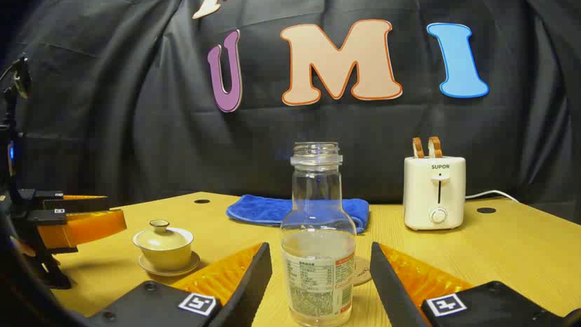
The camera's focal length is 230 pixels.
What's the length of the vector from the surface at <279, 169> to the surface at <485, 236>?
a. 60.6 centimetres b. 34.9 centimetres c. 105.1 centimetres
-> a
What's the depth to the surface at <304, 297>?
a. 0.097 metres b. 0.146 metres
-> b
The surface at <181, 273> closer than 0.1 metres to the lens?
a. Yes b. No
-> b
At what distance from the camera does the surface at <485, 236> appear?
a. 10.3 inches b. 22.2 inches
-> a
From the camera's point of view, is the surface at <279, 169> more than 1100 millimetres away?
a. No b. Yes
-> a
